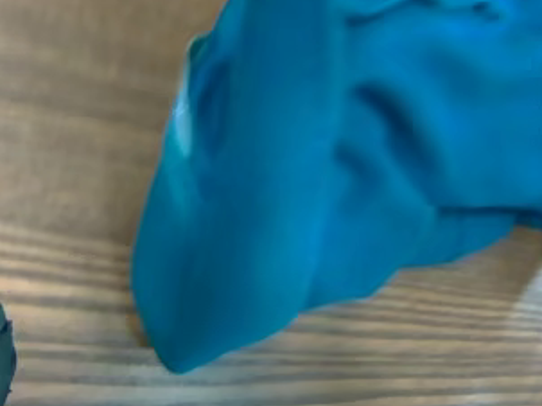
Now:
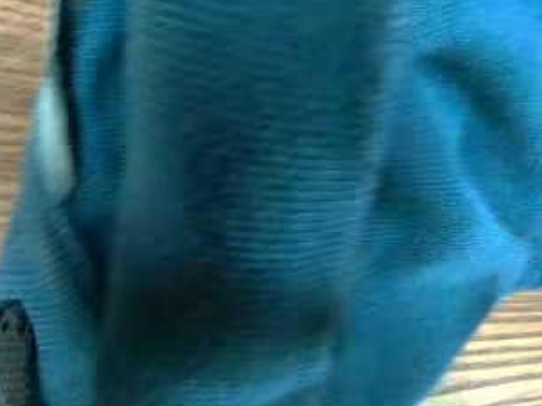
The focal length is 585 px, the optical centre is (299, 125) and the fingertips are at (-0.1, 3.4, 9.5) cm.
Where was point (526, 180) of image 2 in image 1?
[428, 168]
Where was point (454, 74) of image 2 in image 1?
[375, 101]
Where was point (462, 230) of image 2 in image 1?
[390, 192]
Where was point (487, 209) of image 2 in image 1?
[404, 181]
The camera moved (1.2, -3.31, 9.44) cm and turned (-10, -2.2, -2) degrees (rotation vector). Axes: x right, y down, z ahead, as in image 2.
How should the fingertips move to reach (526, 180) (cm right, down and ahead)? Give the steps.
Same point in image 1: (428, 168)
Lens distortion: small
Corrected for the turn = (428, 168) rotated by (10, 2.2, 2) degrees = (452, 70)
Shift in y = 70 - 180 = -110 px
Pixels from centre = 70 - 125 = -55 px
Depth = (focal length × move down - pixels from centre × move ahead) / shift = (585 × (-3.31) - (-55) × 9.44) / (-110) = (-1936.35 - (-519.2)) / (-110) = -1417.15 / (-110) = 12.9 cm
Right of the camera = (x - centre x) × depth / focal length = (526 - 299) × 12.9 / 585 = 5.0 cm
Down from the camera = (y - centre y) × depth / focal length = (180 - 125) × 12.9 / 585 = 1.2 cm
From the fingertips = (right, down, depth) - fingertips = (5.0, 1.2, 12.9) - (-0.1, 3.4, 9.5) = (5.1, -2.2, 3.4) cm
Would closing now pinch that exact spot? no
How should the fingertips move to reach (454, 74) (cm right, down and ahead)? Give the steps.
Same point in image 1: (375, 101)
Lens distortion: small
Corrected for the turn = (375, 101) rotated by (10, 2.2, 2) degrees = (403, 0)
Shift in y = 0 - 74 = -74 px
Pixels from centre = 0 - 125 = -125 px
Depth = (focal length × move down - pixels from centre × move ahead) / shift = (585 × (-3.31) - (-125) × 9.44) / (-74) = (-1936.35 - (-1180)) / (-74) = -756.35 / (-74) = 10.2 cm
Right of the camera = (x - centre x) × depth / focal length = (454 - 299) × 10.2 / 585 = 2.7 cm
Down from the camera = (y - centre y) × depth / focal length = (74 - 125) × 10.2 / 585 = -0.9 cm
From the fingertips = (right, down, depth) - fingertips = (2.7, -0.9, 10.2) - (-0.1, 3.4, 9.5) = (2.8, -4.3, 0.7) cm
Would closing now pinch that exact spot? no
